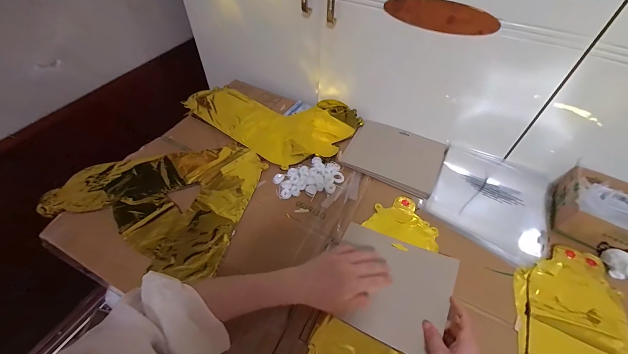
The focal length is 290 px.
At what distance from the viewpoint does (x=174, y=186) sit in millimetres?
600

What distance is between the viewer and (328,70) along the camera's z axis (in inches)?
27.46

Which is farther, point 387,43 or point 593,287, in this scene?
point 387,43

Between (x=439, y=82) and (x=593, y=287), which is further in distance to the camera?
(x=439, y=82)

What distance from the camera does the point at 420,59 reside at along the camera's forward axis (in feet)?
2.053

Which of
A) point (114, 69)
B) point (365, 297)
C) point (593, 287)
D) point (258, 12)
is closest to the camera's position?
point (365, 297)

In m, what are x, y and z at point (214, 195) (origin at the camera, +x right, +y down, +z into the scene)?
(-0.198, 0.036, 0.584)

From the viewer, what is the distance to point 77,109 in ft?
2.764

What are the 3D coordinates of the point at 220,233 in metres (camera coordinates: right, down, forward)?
(-0.171, 0.102, 0.533)

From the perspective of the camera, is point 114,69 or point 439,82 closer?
point 439,82

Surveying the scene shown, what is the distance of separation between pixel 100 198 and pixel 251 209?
302 mm

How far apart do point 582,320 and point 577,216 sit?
0.168m

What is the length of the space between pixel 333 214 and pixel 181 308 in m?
0.303

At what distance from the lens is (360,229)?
1.730 feet

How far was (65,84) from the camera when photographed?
0.851m

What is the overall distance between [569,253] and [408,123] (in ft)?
1.278

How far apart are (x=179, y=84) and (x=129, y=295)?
3.267 ft

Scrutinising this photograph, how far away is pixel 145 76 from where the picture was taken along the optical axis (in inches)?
39.85

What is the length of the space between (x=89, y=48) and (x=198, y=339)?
0.963 meters

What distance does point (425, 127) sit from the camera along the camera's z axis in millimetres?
683

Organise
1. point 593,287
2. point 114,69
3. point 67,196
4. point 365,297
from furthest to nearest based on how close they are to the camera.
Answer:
point 114,69, point 67,196, point 593,287, point 365,297

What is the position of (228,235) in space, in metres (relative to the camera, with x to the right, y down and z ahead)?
(-0.155, 0.106, 0.530)

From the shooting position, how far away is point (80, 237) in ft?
1.787
